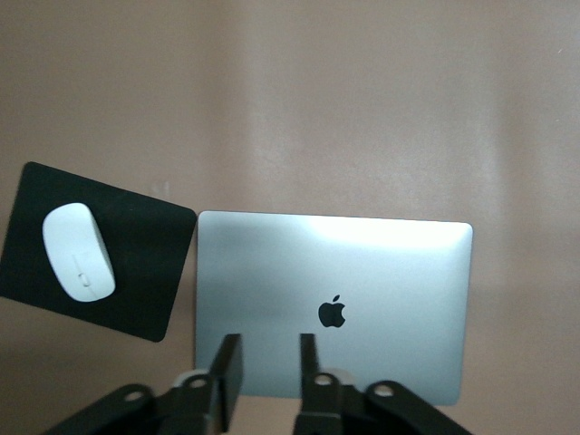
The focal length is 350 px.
What distance is the spot at column 456, row 261 from the camera at in meters? Number only. Answer: 0.390
What distance is the spot at column 63, row 288 from the camera at in meters? Number only. Answer: 0.403
What distance is the spot at column 262, row 269 from the camera at in meters? Number only. Answer: 0.393
What distance is the spot at column 42, row 304 from the camera at in meters? Number only. Answer: 0.405
What distance is the spot at column 419, row 408 from the camera at in meters? Number only. Answer: 0.100
